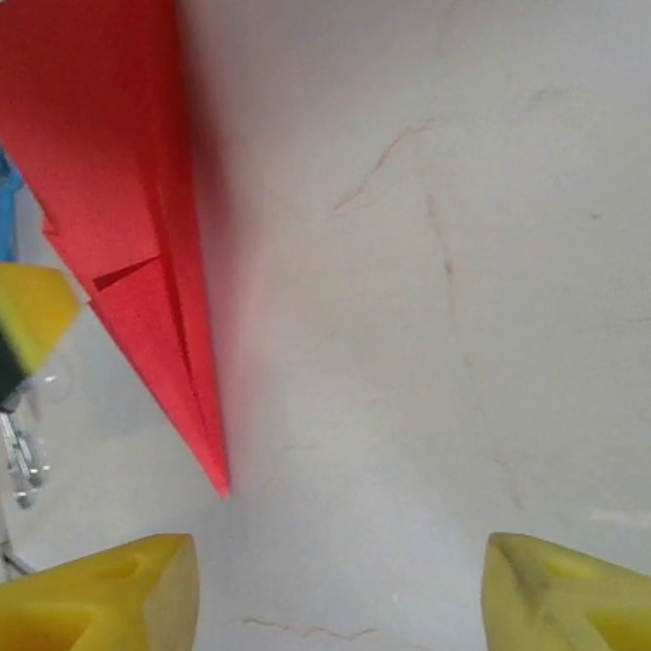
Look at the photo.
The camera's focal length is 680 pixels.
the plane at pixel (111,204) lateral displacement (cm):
8 to the left
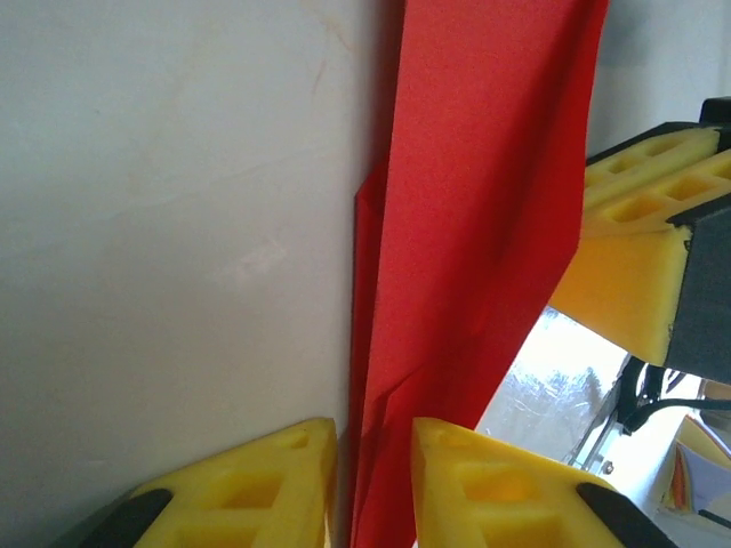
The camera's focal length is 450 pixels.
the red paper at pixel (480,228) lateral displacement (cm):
3 to the right
